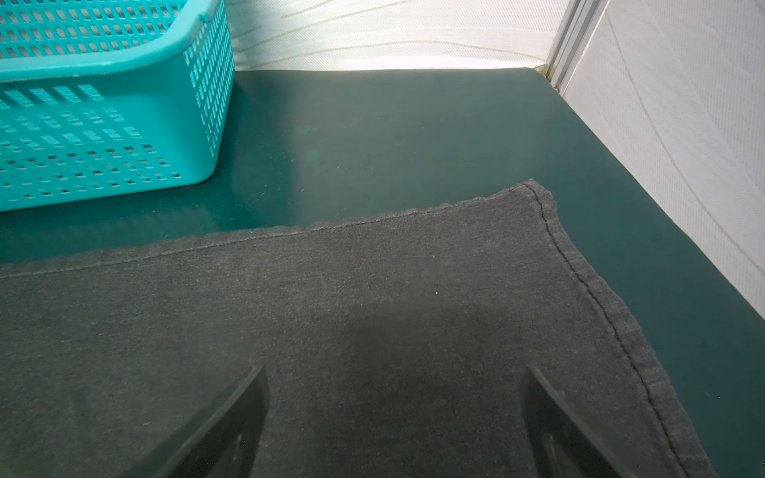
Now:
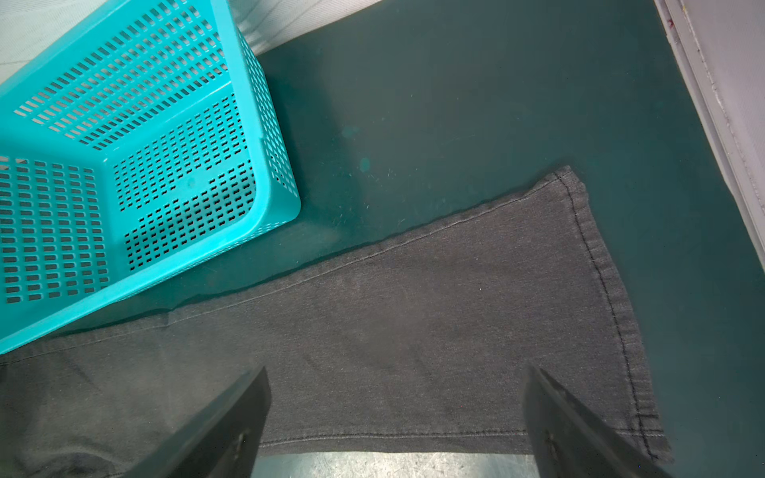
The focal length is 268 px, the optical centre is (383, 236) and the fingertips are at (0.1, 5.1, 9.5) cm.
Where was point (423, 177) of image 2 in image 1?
[376, 173]
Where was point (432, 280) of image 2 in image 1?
[368, 270]
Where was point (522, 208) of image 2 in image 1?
[488, 208]
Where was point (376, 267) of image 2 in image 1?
[289, 245]
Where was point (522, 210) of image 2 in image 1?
[488, 211]
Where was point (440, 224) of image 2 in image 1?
[390, 213]
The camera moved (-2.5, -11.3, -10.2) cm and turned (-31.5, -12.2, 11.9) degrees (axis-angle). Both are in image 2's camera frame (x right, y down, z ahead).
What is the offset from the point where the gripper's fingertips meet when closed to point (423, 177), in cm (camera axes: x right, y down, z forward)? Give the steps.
Same point in image 1: (376, 173)
Lens distortion: small
Corrected for the turn = (376, 173) rotated by (31.5, 12.2, -11.9) degrees = (405, -34)
Shift in y = -34 − 177 = -211 px
Pixels from centre = -34 − 236 = -270 px
Depth = (focal length × move down − pixels from centre × move ahead) / shift = (268 × (-11.3) − (-270) × (-10.2)) / (-211) = (-3028.4 − 2754) / (-211) = -5782.4 / (-211) = 27.4 cm
Right of the camera ≈ 4.1 cm
Down from the camera ≈ -5.6 cm
Offset = (right, down, depth) − fingertips = (4.1, -5.6, 27.4) − (0.1, 5.1, 9.5) = (4.0, -10.7, 17.9) cm
If I closed now, would that point be between the fingertips? no
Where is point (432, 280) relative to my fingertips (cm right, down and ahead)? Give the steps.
Same point in image 1: (368, 270)
Lens distortion: small
Corrected for the turn = (368, 270) rotated by (31.5, 12.2, -11.9) degrees = (419, 111)
Shift in y = 111 − 280 = -169 px
Pixels from centre = 111 − 236 = -125 px
Depth = (focal length × move down − pixels from centre × move ahead) / shift = (268 × (-11.3) − (-125) × (-10.2)) / (-169) = (-3028.4 − 1275) / (-169) = -4303.4 / (-169) = 25.5 cm
Right of the camera ≈ 4.6 cm
Down from the camera ≈ 3.9 cm
Offset = (right, down, depth) − fingertips = (4.6, 3.9, 25.5) − (0.1, 5.1, 9.5) = (4.5, -1.2, 16.0) cm
If I closed now, would that point be between the fingertips? no
